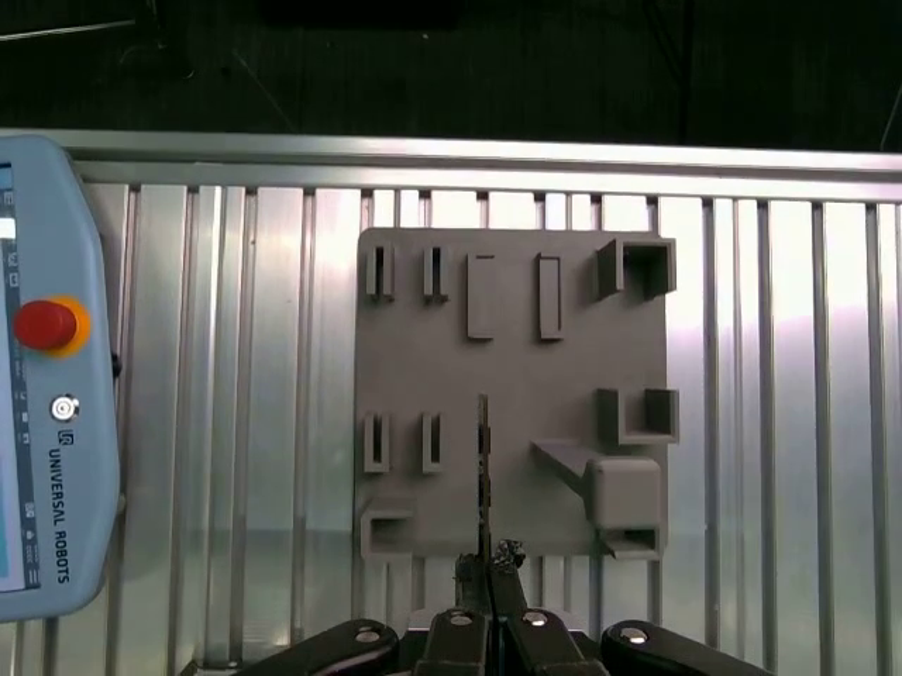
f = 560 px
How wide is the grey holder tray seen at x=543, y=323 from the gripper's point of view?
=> Approx. 0.201 m.
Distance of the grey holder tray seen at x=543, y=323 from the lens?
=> Approx. 0.364 m.
